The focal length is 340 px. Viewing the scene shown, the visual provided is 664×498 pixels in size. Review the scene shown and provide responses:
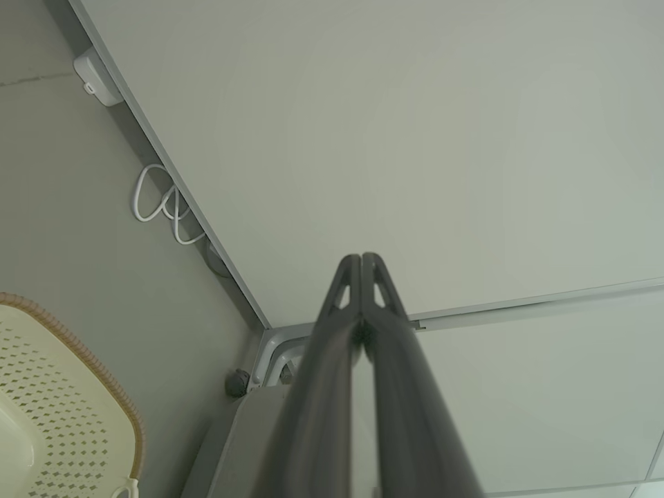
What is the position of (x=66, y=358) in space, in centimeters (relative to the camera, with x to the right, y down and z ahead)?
(-29.7, 12.3, 40.7)

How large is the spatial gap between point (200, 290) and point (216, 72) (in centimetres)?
49.6

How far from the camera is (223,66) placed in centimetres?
59.3

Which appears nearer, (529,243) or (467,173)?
(467,173)

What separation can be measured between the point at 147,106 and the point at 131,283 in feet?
1.091

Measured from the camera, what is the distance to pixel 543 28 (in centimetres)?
48.6

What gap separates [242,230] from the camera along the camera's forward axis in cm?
79.9

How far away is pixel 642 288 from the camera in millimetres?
724

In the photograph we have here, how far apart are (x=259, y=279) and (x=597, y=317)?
890mm

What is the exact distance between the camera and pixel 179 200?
0.829 m

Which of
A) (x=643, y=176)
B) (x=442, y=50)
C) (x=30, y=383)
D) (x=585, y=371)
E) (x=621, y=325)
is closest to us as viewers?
(x=30, y=383)

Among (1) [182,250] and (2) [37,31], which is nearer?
(2) [37,31]

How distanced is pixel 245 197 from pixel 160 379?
0.397 metres

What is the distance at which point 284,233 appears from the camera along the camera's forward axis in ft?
2.589

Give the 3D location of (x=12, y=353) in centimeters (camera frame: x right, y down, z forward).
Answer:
(-35.7, 11.7, 40.6)

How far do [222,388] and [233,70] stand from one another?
0.715 meters

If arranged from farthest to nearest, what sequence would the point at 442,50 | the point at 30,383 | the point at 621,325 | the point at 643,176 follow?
the point at 621,325 → the point at 643,176 → the point at 442,50 → the point at 30,383

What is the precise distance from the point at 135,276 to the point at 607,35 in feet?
3.069

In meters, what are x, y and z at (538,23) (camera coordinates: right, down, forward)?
(0.328, -0.363, 0.483)

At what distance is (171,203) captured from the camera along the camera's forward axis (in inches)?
31.87

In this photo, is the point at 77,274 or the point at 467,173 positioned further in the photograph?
the point at 467,173

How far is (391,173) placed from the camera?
0.670 meters

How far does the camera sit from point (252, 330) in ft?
3.429
